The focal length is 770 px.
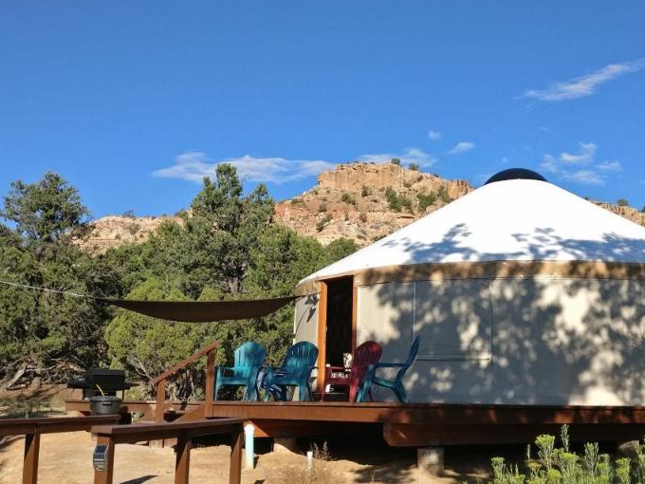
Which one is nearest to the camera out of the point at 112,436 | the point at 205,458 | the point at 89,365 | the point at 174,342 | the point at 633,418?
the point at 112,436

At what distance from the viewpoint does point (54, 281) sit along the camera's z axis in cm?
1568

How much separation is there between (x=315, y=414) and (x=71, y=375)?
11.0 m

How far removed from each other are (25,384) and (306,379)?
1073 centimetres

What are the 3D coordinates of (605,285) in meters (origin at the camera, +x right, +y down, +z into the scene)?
(2.79, 0.42, 7.33)

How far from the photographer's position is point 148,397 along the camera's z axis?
40.7 feet

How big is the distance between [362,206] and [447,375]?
35060 millimetres

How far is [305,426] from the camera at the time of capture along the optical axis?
7581 millimetres

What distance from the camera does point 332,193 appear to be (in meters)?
47.1

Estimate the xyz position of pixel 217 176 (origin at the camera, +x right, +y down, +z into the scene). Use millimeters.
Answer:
(-1769, -1097, 13514)

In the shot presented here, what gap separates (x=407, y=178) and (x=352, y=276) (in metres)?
39.9

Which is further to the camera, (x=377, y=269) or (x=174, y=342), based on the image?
(x=174, y=342)

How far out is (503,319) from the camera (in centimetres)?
730

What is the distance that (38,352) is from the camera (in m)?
15.4

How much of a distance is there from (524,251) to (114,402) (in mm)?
4214

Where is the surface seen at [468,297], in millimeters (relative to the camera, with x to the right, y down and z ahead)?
(1439, 547, 7459)

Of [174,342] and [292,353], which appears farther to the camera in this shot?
[174,342]

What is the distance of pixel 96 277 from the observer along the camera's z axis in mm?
16541

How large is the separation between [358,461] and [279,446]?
1153 mm

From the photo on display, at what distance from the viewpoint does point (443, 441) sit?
20.4ft

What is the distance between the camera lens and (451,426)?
20.3ft

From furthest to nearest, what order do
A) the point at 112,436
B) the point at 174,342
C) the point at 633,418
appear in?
1. the point at 174,342
2. the point at 633,418
3. the point at 112,436

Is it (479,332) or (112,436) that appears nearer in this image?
(112,436)
